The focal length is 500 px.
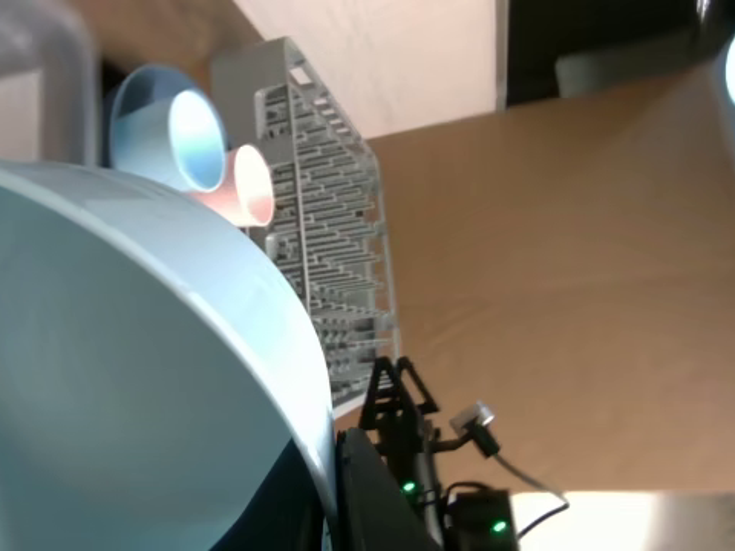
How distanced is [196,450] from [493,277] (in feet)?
3.33

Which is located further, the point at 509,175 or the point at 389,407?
the point at 509,175

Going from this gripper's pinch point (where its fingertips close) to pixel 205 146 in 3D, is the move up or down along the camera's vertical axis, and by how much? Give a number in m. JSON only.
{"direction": "up", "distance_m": 0.141}

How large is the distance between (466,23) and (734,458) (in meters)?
0.93

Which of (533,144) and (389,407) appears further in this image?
(533,144)

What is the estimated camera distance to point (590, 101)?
109.7 centimetres

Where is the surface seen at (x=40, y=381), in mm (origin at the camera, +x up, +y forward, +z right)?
(-30, 131, -91)

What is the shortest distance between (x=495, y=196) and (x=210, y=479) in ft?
3.47

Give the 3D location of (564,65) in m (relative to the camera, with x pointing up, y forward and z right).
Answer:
(0.453, 1.099, 0.420)

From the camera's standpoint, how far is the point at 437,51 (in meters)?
0.90

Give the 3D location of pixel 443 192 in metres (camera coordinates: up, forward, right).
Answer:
(0.189, 1.143, 0.168)

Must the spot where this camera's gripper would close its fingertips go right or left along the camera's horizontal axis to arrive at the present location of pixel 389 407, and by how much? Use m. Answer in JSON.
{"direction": "right", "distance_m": 0.030}

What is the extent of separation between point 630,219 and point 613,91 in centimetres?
27.9

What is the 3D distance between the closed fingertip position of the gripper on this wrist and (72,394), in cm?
8.5

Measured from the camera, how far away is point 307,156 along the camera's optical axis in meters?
0.78

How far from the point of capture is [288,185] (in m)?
0.56

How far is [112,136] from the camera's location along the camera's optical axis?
0.35m

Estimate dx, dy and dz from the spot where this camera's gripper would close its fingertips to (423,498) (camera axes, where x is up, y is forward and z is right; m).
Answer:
(-0.193, 0.415, 0.064)

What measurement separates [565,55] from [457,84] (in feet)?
0.76

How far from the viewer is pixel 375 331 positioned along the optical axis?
100.9cm

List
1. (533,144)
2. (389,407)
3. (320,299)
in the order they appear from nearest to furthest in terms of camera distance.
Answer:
1. (389,407)
2. (320,299)
3. (533,144)

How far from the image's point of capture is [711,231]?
1.02 meters

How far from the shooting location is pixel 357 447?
8.1 centimetres

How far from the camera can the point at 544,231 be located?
42.93 inches

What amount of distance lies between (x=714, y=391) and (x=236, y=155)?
3.313 ft

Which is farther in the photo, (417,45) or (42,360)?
(417,45)

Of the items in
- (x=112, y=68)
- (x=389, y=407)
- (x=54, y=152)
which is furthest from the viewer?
(x=389, y=407)
